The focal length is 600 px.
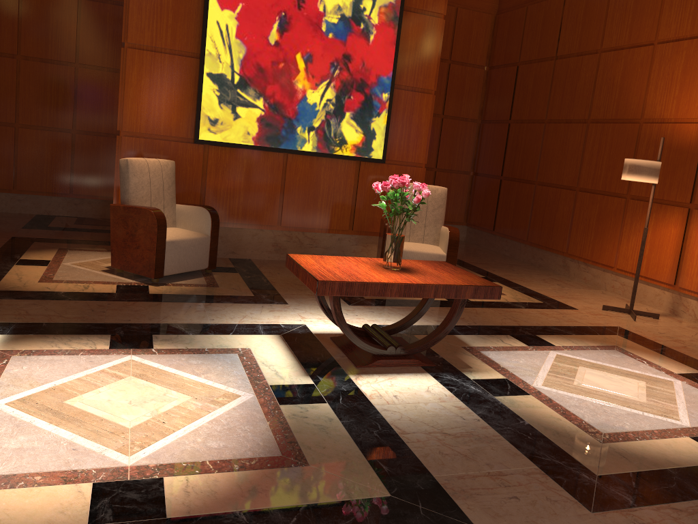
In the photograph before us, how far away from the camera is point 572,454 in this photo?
2.73 meters

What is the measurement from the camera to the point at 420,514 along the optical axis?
215 centimetres

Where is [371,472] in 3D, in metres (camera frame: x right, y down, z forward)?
(0.09, 0.93, 2.39)

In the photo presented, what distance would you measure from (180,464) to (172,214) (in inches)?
137

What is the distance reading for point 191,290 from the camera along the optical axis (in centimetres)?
478

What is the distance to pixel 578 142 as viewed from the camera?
285 inches

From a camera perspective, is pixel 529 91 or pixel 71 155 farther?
pixel 529 91

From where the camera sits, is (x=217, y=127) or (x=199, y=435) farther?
(x=217, y=127)

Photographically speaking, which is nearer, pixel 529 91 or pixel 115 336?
pixel 115 336

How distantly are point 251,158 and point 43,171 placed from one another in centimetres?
310

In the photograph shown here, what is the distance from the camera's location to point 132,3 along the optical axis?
5473mm

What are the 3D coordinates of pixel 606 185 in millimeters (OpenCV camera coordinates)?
(2882, -581, 6764)

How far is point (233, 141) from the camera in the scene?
19.4 ft

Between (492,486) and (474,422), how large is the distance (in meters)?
0.57

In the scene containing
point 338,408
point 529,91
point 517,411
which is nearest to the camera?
point 338,408

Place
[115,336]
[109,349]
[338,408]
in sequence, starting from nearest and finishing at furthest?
[338,408], [109,349], [115,336]

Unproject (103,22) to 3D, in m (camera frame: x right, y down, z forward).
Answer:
(-2.99, -2.63, 7.37)

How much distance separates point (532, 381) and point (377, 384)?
3.24 ft

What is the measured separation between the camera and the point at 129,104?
5612 mm

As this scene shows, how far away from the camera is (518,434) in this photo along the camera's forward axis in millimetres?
2881

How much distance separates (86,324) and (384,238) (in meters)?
2.88

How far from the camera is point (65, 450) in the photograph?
2.30 meters

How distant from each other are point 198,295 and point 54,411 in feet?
6.93
